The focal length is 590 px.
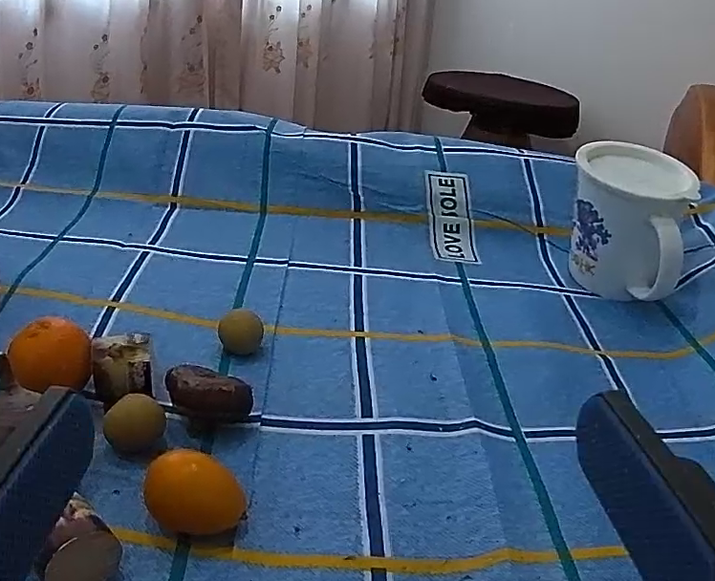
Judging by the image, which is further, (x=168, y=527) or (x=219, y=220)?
(x=219, y=220)

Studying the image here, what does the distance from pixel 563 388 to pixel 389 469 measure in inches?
4.79

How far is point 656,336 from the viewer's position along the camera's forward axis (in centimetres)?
37.3

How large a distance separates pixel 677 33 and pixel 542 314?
2227 millimetres

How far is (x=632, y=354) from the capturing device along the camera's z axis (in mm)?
354

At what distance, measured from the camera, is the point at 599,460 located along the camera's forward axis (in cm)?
10.1

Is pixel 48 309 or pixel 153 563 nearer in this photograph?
pixel 153 563

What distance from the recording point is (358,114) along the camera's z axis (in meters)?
2.224

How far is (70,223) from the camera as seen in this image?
435mm

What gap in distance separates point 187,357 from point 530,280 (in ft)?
0.844

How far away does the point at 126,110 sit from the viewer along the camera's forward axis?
0.520 meters

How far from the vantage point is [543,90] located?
7.077ft

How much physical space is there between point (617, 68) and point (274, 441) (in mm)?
2409

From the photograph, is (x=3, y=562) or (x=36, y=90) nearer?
(x=3, y=562)

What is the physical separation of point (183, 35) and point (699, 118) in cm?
132.9

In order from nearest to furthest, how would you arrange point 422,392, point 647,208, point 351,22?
1. point 422,392
2. point 647,208
3. point 351,22

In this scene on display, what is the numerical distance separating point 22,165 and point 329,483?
0.434 meters

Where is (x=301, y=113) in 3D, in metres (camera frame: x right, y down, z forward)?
(-0.193, -0.614, 1.968)

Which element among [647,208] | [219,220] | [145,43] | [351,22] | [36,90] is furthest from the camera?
[351,22]

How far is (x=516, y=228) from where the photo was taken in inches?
18.77

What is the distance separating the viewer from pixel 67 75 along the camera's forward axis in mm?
1204

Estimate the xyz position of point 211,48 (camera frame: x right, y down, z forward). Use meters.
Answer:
(-0.408, -0.673, 1.506)

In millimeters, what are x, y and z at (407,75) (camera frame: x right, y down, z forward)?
(224, -930, 2422)
